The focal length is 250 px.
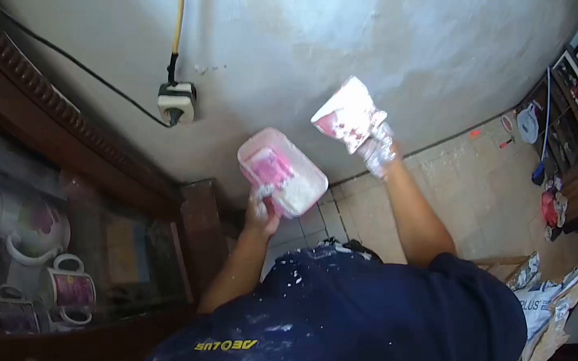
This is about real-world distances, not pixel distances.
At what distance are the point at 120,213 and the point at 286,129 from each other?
506 mm

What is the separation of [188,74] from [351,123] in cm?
32.8

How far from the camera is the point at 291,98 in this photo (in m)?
0.599

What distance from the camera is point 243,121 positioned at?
2.054 feet

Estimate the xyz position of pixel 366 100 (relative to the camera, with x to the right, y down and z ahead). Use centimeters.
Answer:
(15.6, -15.3, 45.6)

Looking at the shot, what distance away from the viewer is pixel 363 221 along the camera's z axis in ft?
4.809

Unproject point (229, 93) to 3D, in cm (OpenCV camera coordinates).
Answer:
(-12.8, -18.8, 50.5)

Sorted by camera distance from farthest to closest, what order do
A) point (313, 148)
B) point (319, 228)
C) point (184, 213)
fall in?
point (319, 228), point (313, 148), point (184, 213)

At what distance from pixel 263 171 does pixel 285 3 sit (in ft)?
1.211

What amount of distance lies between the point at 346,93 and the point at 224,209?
2.338ft

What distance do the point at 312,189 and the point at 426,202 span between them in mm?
259

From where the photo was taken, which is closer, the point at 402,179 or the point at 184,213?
the point at 402,179

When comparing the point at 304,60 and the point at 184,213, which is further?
the point at 184,213

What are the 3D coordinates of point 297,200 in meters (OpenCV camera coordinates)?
(0.019, 0.044, 0.544)

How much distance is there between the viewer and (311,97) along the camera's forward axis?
2.032 feet

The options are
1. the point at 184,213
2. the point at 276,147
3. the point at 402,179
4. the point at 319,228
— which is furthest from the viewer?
the point at 319,228

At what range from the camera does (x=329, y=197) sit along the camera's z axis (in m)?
1.533

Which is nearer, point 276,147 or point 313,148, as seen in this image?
point 276,147

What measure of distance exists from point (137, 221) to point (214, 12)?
0.481 metres

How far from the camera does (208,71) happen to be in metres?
0.422

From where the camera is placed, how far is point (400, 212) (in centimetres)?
43.5

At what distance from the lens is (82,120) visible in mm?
310

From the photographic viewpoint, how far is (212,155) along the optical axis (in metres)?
0.752
